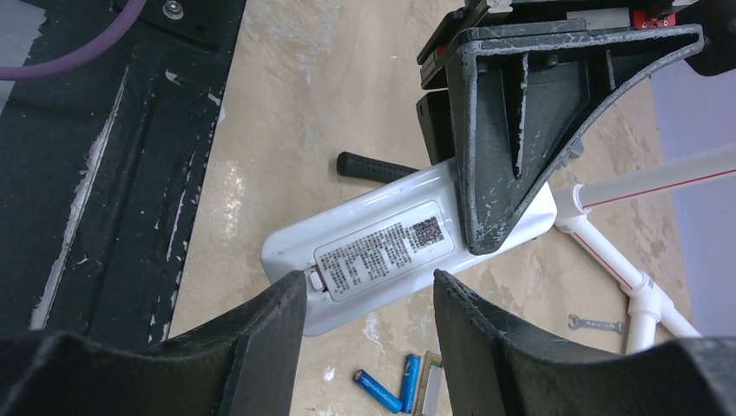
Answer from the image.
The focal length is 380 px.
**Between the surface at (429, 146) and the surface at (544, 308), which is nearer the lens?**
The surface at (429, 146)

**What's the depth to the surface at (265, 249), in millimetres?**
152 mm

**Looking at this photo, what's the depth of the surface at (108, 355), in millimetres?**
41 mm

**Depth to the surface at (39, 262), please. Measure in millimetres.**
203 mm

